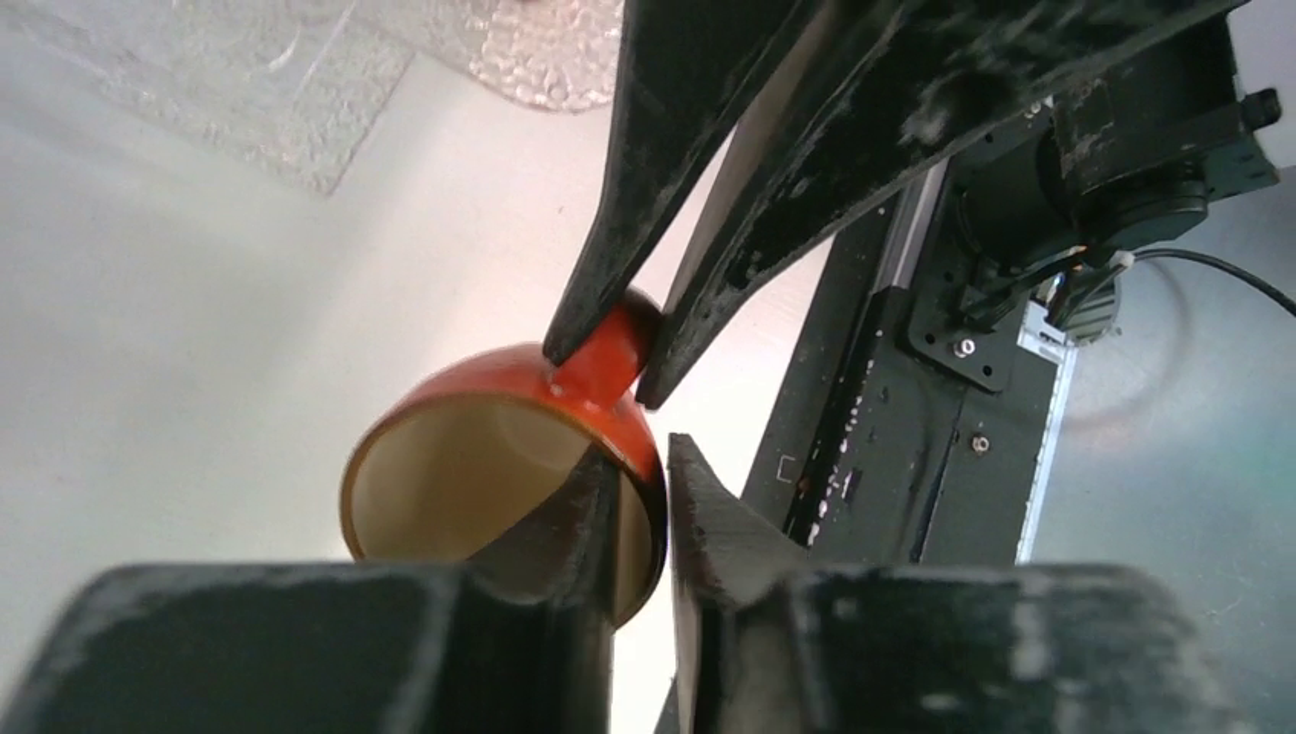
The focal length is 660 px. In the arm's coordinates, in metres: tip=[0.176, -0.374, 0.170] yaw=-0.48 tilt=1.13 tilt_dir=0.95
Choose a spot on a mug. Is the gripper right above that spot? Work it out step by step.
Mug: pixel (469, 451)
Where the gripper would land: (551, 485)
Error right in the picture ≈ -0.038 m
Error up in the picture ≈ -0.002 m
Picture right, in the arm's axes = (cos(yaw), sin(yaw)) = (cos(-0.48), sin(-0.48)) = (0.887, -0.462)
Picture up, in the arm's axes = (-sin(yaw), cos(yaw)) = (0.462, 0.887)
Move = error right · picture right + error up · picture up = -0.038 · (0.887, -0.462) + (-0.002) · (0.462, 0.887) = (-0.035, 0.016) m
Target = tip + move = (0.176, -0.374) + (-0.035, 0.016) = (0.141, -0.358) m
Distance to move = √((-0.035)² + 0.016²) = 0.038 m
Lined up (within 0.02 m)? 0.038 ≥ 0.02, so no
